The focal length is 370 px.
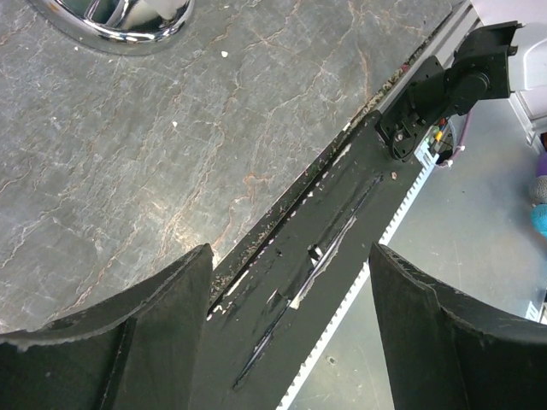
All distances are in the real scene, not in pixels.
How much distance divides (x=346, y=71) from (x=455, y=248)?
0.307m

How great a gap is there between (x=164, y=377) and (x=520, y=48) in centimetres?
46.6

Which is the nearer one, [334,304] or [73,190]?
[73,190]

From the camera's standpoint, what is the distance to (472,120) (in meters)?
0.615

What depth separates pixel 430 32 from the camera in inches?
23.32

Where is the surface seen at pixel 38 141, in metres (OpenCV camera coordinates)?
(-0.180, -0.049, 0.294)

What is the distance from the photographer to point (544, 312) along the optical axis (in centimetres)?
65.9

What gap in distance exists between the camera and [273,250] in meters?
0.385

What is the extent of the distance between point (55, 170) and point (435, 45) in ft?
1.901

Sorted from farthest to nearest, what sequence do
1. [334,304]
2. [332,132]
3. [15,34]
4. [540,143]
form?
[540,143]
[332,132]
[334,304]
[15,34]

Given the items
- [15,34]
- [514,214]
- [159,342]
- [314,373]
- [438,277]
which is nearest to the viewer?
[159,342]

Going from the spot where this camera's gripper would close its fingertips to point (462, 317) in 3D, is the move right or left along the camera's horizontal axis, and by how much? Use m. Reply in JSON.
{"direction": "right", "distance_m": 0.032}

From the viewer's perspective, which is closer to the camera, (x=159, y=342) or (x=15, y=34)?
(x=159, y=342)

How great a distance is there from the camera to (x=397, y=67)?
1.748 feet

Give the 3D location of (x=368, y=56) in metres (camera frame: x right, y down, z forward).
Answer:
(0.133, -0.205, 0.504)

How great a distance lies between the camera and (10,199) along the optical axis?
0.280 metres

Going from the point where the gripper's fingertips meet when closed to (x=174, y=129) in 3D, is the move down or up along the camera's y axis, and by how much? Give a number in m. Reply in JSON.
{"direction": "up", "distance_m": 0.089}

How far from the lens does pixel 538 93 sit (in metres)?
0.702

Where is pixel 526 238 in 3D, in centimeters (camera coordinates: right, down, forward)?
(47.4, 6.3, 65.8)

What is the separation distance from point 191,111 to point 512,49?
350 mm

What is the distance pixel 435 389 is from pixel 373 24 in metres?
0.541

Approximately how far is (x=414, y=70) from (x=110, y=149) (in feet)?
1.493

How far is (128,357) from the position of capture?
7.6 cm

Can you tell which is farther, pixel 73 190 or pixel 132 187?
pixel 132 187

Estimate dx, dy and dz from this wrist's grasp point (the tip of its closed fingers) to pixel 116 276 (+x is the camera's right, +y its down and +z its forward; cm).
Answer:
(-13.5, 3.9, 16.0)

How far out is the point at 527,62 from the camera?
15.21 inches

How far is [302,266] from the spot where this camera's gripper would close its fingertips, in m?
0.255
